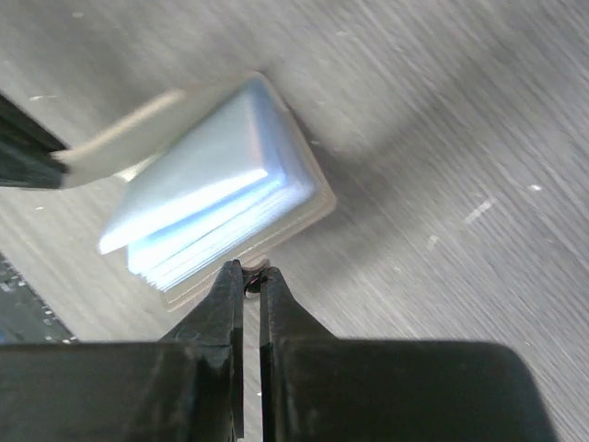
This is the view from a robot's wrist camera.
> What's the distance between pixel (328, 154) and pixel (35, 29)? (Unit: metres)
0.183 metres
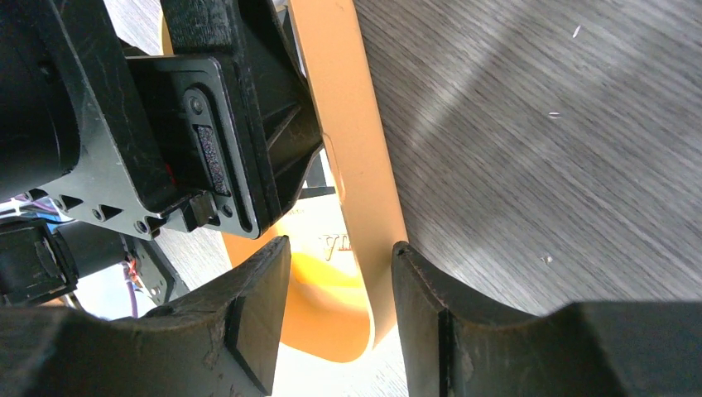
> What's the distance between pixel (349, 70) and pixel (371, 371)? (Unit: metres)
0.180 metres
